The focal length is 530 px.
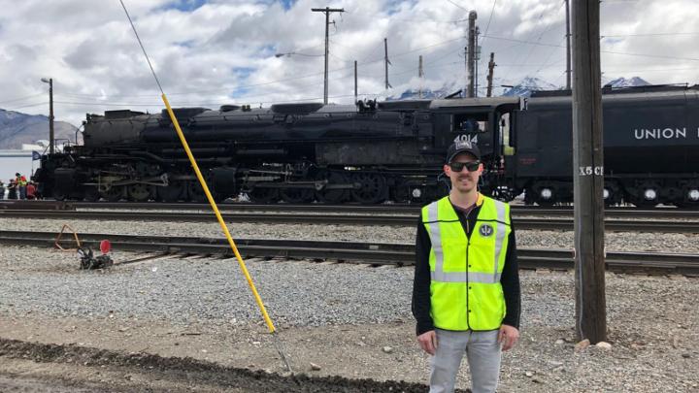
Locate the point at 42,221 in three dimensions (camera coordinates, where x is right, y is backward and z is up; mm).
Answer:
(-8437, -14445, -693)

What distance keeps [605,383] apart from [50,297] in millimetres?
5949

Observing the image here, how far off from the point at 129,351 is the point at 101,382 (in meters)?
0.57

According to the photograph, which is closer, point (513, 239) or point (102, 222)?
point (513, 239)

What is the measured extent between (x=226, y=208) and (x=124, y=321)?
10.7 metres

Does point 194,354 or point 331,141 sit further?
point 331,141

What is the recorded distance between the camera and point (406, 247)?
28.2ft

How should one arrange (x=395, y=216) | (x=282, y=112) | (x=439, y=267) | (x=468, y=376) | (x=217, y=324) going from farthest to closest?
1. (x=282, y=112)
2. (x=395, y=216)
3. (x=217, y=324)
4. (x=468, y=376)
5. (x=439, y=267)

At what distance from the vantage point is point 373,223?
11898 mm

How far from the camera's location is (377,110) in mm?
16969

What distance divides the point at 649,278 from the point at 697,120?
925cm

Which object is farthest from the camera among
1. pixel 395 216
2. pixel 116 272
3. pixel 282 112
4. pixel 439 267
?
pixel 282 112

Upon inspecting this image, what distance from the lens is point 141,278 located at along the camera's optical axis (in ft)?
23.8

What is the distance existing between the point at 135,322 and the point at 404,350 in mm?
2758

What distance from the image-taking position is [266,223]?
12641mm

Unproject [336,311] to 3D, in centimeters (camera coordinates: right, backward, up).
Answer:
(-14, -552, -121)

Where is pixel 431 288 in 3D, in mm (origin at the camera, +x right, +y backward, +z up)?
(415, -2664, -467)

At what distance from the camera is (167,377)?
3.96m

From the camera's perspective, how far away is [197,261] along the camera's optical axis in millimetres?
8570

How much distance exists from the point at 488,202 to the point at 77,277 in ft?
22.3

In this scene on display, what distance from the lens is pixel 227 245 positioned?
9.26 meters

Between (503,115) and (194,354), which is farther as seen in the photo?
(503,115)

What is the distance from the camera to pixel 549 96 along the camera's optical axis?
15281 millimetres
